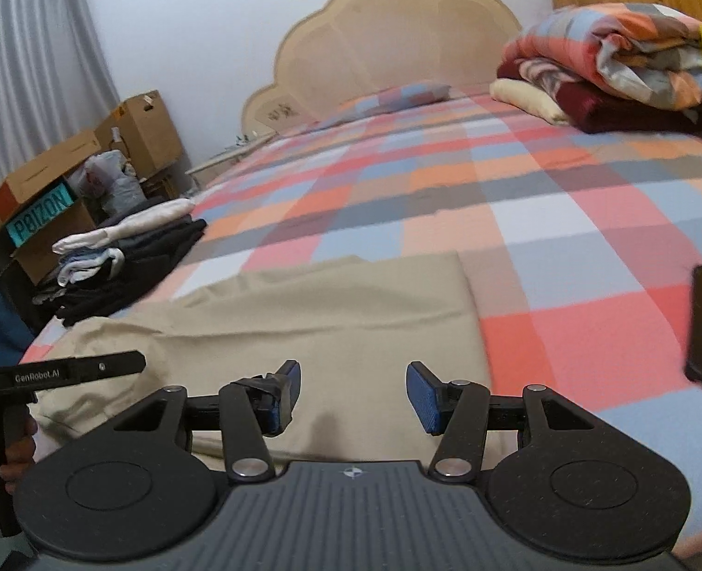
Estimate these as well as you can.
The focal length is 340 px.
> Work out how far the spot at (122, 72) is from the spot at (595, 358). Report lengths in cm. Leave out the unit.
274.1
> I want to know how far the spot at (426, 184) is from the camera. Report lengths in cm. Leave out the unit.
49.6
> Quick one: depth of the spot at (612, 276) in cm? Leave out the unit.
21.5
